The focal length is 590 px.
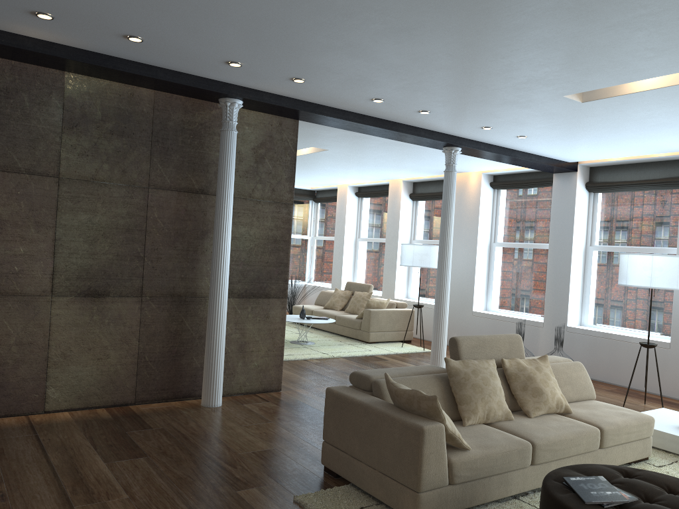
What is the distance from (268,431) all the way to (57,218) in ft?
8.31

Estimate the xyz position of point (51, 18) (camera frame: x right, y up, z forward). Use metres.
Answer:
(-1.95, 1.60, 3.99)

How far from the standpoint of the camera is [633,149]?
7.11 metres

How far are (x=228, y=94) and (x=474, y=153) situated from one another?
11.4ft

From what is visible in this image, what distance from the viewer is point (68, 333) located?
199 inches

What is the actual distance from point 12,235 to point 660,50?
5008mm

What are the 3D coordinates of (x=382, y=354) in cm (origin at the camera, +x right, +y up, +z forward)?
(65, -153, 893)

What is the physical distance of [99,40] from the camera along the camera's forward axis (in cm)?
439

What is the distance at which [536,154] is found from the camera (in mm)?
7863

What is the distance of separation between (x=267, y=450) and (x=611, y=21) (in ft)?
12.2

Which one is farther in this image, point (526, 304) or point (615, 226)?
point (526, 304)

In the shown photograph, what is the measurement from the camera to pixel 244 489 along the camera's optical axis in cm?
371

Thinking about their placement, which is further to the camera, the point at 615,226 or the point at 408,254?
the point at 408,254

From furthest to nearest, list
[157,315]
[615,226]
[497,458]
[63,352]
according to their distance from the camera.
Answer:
1. [615,226]
2. [157,315]
3. [63,352]
4. [497,458]

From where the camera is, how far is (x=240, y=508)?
345cm

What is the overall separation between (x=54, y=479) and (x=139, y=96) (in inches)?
129

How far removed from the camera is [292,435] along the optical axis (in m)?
4.83

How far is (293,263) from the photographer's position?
14516 millimetres

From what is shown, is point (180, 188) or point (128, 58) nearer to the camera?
point (128, 58)

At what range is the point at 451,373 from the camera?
421 cm

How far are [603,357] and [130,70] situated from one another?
6.79 m

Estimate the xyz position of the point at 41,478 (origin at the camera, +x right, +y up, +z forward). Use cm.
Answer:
(-186, -140, 367)

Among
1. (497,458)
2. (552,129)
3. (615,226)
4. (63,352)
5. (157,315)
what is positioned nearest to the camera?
(497,458)
